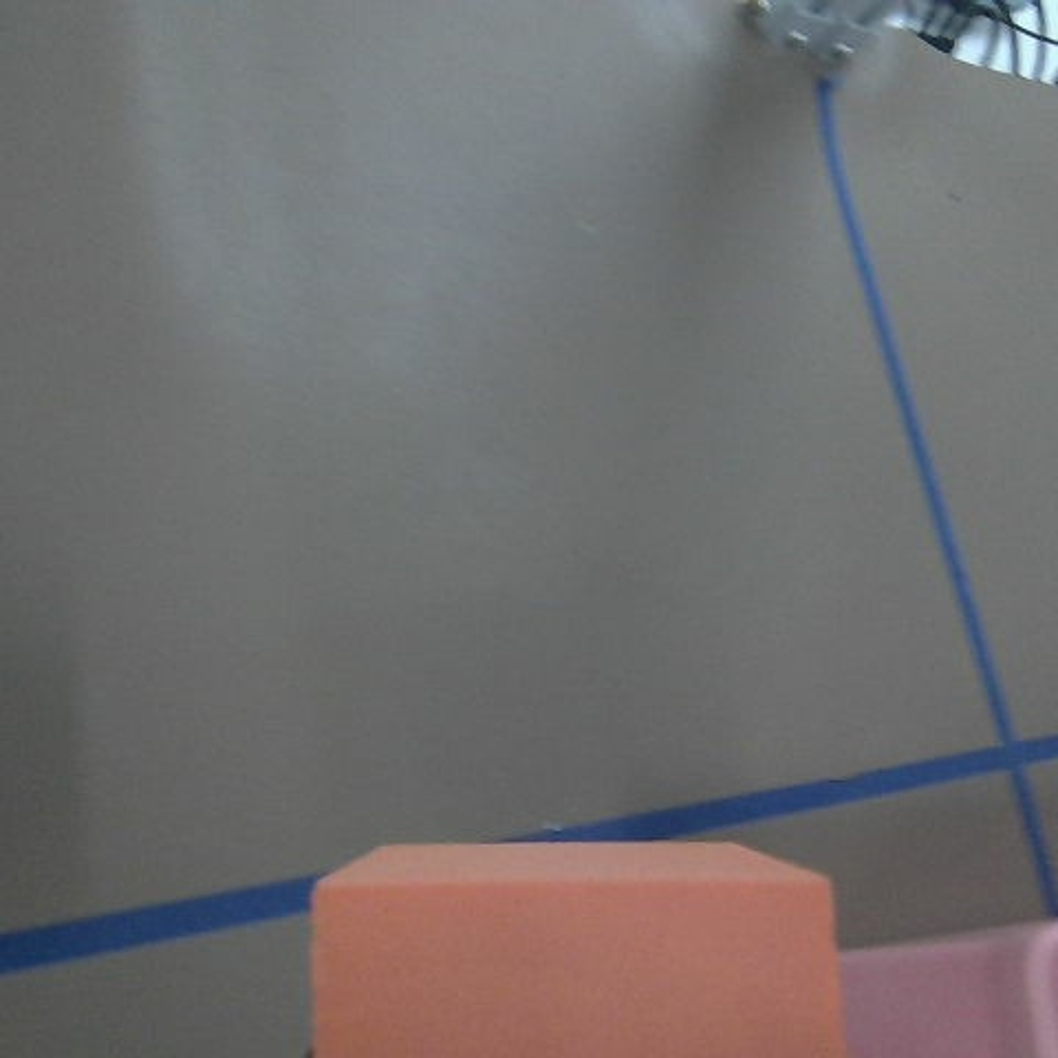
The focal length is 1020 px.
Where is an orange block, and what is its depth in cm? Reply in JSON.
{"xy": [452, 948], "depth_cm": 11.5}
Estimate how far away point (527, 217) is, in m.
0.418
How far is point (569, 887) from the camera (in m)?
0.118
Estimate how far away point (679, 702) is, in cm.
37.1
